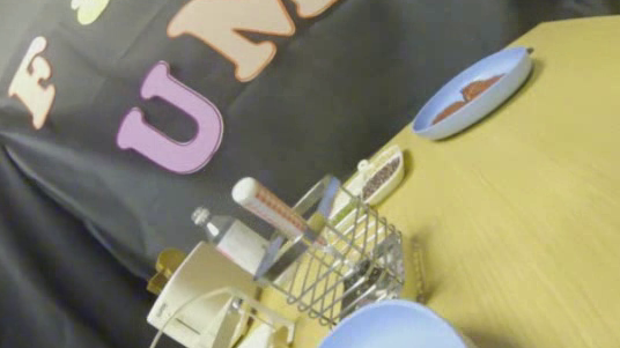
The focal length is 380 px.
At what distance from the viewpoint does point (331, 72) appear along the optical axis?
0.840 meters

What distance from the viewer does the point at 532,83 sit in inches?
16.58

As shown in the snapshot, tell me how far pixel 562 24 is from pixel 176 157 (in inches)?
37.82

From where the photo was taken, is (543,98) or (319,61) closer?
(543,98)

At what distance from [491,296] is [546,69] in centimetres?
39.6

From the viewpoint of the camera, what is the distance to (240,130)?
3.081 feet

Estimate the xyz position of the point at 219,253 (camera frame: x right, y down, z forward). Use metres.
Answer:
(-0.191, 0.172, 0.751)

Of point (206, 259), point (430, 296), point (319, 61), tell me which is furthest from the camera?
point (319, 61)

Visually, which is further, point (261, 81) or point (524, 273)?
point (261, 81)

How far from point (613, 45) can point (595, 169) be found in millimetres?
280

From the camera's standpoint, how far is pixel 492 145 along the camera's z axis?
36.7cm

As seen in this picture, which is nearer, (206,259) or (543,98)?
(543,98)

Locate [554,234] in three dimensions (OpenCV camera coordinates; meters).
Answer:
(0.147, 0.037, 0.193)

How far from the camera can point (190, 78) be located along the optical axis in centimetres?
91.2

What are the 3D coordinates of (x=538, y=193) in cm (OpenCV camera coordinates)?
(16.3, 1.0, 24.0)

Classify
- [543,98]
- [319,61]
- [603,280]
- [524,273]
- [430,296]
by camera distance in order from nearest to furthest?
[603,280], [524,273], [430,296], [543,98], [319,61]

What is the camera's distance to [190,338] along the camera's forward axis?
0.576 meters

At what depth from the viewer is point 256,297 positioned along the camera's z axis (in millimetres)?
677

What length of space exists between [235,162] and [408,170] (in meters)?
0.564

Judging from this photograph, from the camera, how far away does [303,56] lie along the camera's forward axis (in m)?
0.839

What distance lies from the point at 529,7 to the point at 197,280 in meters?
0.870

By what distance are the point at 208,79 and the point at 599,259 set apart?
0.919 meters

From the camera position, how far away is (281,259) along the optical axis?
0.226 m
